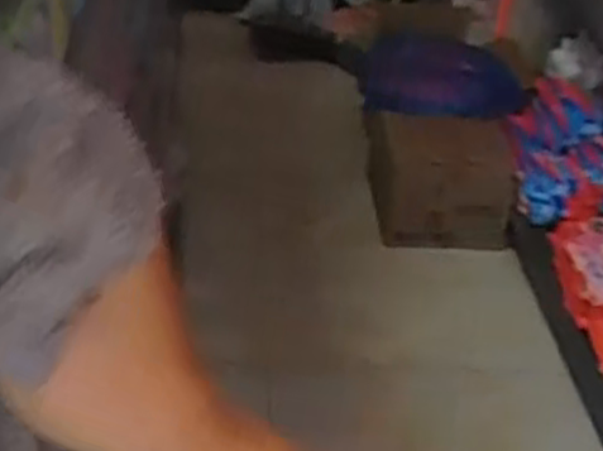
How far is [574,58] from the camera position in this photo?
2656mm

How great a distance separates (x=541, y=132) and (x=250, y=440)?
2425mm

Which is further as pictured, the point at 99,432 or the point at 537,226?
the point at 537,226

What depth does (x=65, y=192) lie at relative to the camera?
0.219 metres

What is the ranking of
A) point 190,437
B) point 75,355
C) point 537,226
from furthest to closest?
point 537,226, point 190,437, point 75,355

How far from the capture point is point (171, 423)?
0.268m

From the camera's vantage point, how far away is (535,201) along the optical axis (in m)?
2.505

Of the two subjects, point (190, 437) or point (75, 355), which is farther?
point (190, 437)

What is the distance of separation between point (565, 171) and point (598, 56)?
0.370m

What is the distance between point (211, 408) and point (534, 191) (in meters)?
2.329

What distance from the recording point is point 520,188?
253.3cm

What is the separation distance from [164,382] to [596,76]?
2.578m

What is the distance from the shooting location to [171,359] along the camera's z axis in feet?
0.846

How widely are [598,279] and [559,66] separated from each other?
2.784 feet

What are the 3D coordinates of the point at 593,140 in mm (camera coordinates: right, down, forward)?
(725, -208, 2492)

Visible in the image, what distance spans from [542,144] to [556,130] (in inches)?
1.96

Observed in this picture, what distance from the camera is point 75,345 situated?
243 millimetres

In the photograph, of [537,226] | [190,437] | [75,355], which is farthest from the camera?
[537,226]

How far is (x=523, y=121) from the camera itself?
102.51 inches

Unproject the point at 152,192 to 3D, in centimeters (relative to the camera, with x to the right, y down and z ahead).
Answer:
(-3.7, -0.8, 23.4)

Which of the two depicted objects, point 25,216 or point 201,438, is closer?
point 25,216

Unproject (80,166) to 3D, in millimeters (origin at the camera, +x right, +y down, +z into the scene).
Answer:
(-52, -14, 221)

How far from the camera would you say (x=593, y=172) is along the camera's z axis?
245.7 cm
